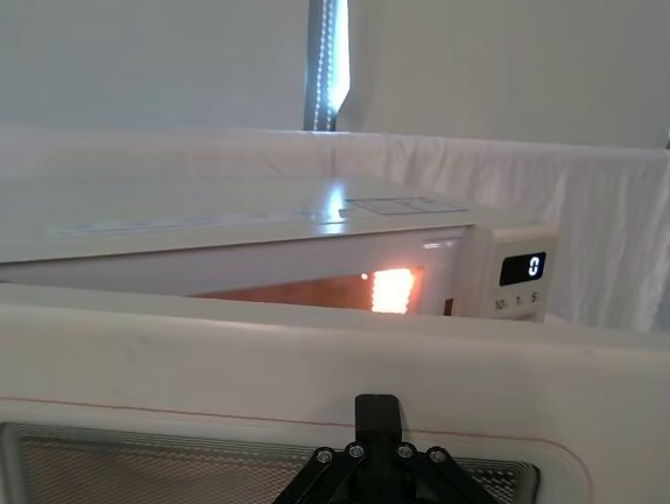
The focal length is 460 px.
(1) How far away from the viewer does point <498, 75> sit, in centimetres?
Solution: 97.4 centimetres.
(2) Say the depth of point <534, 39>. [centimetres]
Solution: 96.7 centimetres.
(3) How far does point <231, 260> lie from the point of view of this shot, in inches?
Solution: 10.6 inches.
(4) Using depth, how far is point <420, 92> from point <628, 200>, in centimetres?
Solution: 53.5 centimetres.
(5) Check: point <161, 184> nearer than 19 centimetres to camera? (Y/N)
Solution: N.
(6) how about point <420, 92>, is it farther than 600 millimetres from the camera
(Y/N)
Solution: Y.
